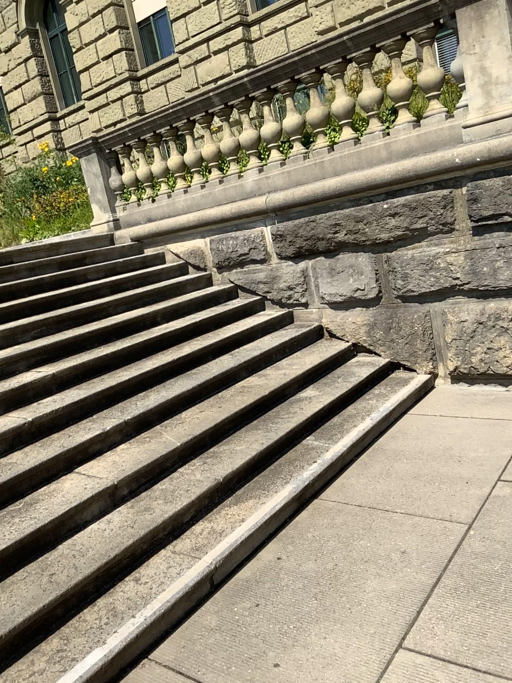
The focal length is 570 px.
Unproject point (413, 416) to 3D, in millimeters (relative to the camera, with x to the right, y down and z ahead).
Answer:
(1144, 592, 4094)

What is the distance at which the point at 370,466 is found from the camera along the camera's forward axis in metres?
3.44

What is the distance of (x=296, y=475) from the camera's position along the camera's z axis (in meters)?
3.28

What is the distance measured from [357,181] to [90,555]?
11.3 ft

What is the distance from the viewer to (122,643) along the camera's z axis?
2150 millimetres

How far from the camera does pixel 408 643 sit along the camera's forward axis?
6.62 ft

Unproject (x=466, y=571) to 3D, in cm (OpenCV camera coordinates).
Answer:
(87, 98, 234)

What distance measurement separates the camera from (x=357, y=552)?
2.62 meters

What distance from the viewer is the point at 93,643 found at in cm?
220

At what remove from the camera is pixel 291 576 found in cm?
255

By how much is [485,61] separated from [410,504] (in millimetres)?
3012

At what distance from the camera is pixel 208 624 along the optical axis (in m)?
2.33

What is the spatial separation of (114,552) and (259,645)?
779 mm

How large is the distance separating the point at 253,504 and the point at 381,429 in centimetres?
134

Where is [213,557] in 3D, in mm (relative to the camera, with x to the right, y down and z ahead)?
(-188, 1016, 2580)

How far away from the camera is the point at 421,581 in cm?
233
